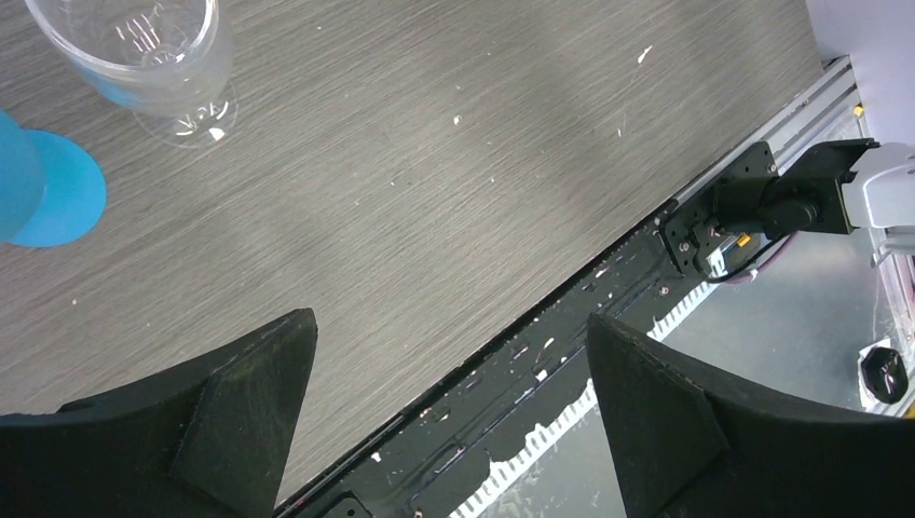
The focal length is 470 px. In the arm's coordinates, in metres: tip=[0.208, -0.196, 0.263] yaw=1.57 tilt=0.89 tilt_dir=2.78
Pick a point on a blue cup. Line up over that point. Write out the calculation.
Blue cup: pixel (55, 223)
Where the gripper would land: (328, 267)
Error right in the image ≈ -0.175 m
Error up in the image ≈ 0.034 m
Image right, in the arm's axes = (cos(yaw), sin(yaw)) = (cos(1.57), sin(1.57)) = (0.001, 1.000)
Image up, in the arm's axes = (-sin(yaw), cos(yaw)) = (-1.000, 0.001)
Move = error right · image right + error up · image up = -0.175 · (0.001, 1.000) + 0.034 · (-1.000, 0.001) = (-0.034, -0.175) m
Target = tip + move = (0.208, -0.196) + (-0.034, -0.175) = (0.174, -0.371) m
Distance to move = √((-0.034)² + (-0.175)²) = 0.178 m
Lined up already (within 0.02 m)? 0.178 ≥ 0.02, so no
